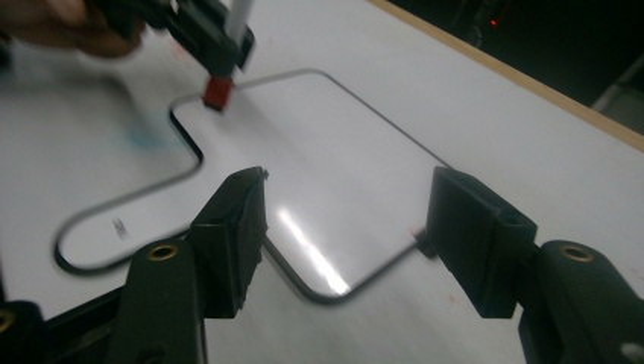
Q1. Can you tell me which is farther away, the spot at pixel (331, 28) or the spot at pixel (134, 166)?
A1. The spot at pixel (331, 28)

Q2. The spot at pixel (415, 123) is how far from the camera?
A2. ~30.7 cm

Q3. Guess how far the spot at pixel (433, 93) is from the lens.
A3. ~35.4 cm

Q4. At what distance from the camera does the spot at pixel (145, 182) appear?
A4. ~20.7 cm

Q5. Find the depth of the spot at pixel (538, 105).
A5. ~37.5 cm

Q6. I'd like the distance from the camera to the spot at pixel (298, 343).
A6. ~15.6 cm

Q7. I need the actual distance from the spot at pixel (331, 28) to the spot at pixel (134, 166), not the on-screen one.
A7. ~32.0 cm

